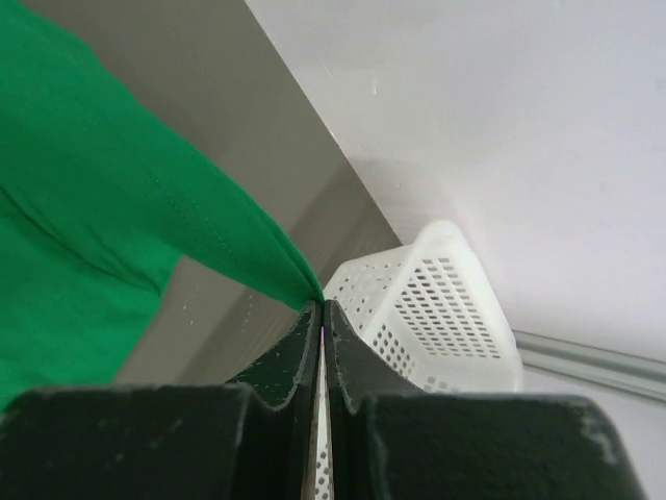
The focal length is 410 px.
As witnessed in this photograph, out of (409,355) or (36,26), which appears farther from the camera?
(409,355)

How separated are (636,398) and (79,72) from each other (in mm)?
501

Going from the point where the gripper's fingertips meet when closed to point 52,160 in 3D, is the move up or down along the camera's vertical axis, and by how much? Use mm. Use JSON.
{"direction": "up", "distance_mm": 68}

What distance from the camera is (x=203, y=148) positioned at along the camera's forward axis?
0.275 meters

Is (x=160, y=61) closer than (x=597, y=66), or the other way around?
(x=597, y=66)

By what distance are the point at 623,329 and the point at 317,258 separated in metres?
0.278

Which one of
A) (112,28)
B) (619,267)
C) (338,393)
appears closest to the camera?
(338,393)

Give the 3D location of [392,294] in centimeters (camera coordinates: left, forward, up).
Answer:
(-3.8, 26.0, -2.6)

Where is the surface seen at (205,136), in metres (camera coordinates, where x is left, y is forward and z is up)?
(0.086, 0.275, 0.079)

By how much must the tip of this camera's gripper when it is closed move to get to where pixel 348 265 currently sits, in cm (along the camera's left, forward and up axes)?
(-1.7, 20.3, 1.0)

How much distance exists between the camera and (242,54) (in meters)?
0.290

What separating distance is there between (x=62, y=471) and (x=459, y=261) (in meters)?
0.316

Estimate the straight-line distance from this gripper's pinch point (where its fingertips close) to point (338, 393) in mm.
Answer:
79

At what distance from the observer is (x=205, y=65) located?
0.272 metres

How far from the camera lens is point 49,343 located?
0.223 meters

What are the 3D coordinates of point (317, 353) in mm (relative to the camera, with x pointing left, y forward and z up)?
(4, 98, -24)

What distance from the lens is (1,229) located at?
20.6 centimetres

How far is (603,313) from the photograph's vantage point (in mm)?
353

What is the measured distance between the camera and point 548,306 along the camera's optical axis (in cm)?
38.8

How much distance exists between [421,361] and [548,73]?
1.088 feet

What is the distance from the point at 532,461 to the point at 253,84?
0.310 metres

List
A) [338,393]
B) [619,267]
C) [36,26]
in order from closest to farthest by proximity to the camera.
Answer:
1. [338,393]
2. [36,26]
3. [619,267]

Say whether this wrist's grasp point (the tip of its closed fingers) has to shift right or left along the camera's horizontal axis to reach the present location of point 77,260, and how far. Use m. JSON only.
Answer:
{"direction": "left", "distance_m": 0.142}

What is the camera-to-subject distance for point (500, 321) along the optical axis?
0.374 meters

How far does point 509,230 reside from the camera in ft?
1.096

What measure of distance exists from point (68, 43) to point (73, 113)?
41 mm

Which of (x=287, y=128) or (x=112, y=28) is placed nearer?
(x=112, y=28)
